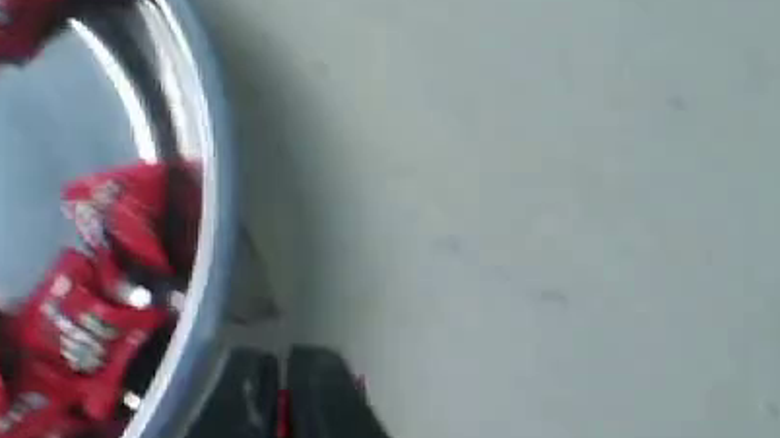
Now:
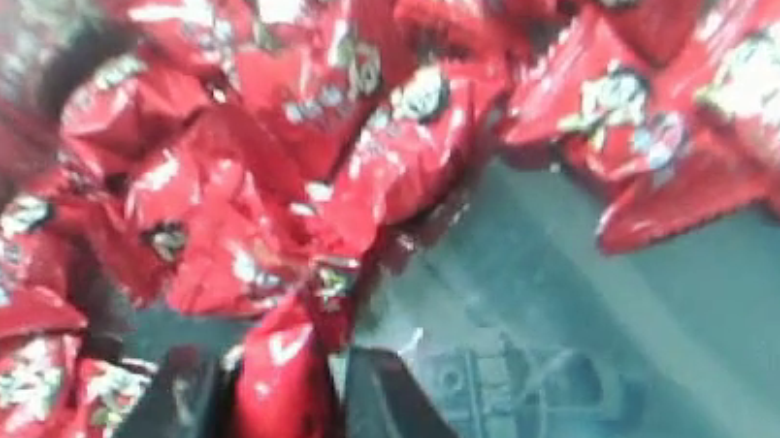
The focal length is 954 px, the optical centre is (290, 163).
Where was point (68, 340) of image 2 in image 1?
out of view
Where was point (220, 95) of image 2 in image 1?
out of view
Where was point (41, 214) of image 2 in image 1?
out of view
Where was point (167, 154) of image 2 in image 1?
out of view
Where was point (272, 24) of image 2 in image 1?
out of view
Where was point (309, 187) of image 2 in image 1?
out of view
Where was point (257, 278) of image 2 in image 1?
out of view
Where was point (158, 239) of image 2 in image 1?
out of view
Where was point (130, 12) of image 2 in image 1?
out of view
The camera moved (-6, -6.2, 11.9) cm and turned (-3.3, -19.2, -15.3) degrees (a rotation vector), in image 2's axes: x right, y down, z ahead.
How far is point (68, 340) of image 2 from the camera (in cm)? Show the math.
Match in image 1: out of view, so can't triangulate
Depth: about 19.1 cm
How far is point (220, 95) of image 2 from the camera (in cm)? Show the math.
Match in image 1: out of view, so can't triangulate
Depth: about 19.0 cm
